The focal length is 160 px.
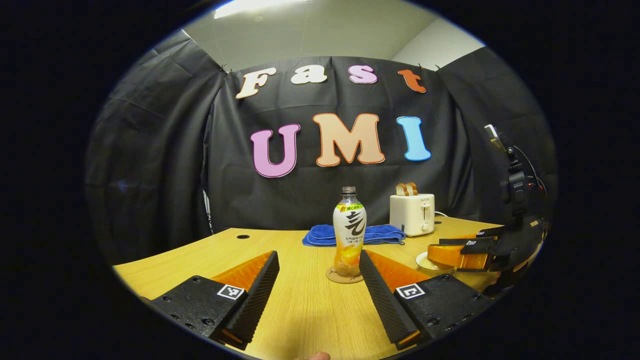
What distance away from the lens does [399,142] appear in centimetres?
76.1

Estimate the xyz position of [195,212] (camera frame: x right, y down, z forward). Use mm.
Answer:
(-627, 172, 619)

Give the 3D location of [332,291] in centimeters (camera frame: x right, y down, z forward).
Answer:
(2.3, 21.3, 21.4)

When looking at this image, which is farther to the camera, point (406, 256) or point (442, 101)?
point (442, 101)

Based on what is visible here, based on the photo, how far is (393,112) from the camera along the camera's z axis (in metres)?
0.785

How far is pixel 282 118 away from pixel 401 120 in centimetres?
67.4

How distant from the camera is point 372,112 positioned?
777 mm

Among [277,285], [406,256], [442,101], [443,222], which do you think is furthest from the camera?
[442,101]

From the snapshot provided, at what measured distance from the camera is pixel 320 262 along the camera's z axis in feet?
1.136

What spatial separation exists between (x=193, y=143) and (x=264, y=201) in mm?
543

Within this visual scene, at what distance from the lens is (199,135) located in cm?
66.7

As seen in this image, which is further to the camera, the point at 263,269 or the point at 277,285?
the point at 277,285

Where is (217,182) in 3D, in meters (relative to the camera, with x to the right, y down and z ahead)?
(-0.509, 0.003, 0.685)

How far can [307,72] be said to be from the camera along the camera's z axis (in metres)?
0.835

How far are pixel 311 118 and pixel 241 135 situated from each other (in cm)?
40.5

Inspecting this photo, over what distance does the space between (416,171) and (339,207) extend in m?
0.684

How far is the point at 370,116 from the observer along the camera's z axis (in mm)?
772

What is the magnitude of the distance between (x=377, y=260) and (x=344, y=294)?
160 millimetres

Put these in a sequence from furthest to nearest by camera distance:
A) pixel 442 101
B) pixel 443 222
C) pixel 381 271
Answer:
1. pixel 442 101
2. pixel 443 222
3. pixel 381 271

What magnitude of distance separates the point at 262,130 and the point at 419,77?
50.46 inches

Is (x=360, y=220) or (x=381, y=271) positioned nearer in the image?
(x=381, y=271)

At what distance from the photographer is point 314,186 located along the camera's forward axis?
752 mm

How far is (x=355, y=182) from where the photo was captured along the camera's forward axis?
74.6 cm
